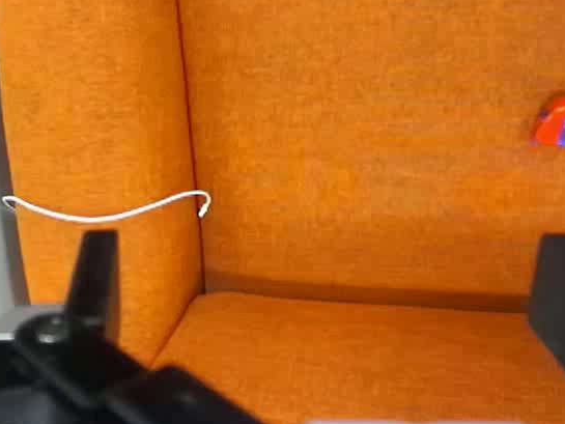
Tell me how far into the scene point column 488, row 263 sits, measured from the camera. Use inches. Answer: In camera coordinates, point column 488, row 263 has a depth of 38.2 in.
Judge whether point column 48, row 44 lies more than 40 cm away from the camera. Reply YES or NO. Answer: YES.
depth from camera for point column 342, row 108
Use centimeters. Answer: Point column 342, row 108 appears at a camera distance of 94.9 cm.
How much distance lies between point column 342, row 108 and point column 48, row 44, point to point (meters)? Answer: Straight-line distance, point column 342, row 108 to point column 48, row 44: 0.364 m.
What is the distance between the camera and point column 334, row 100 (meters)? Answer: From the lens, point column 334, row 100 is about 0.947 m away.
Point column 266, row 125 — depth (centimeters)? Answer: Point column 266, row 125 lies at roughly 97.5 cm from the camera.
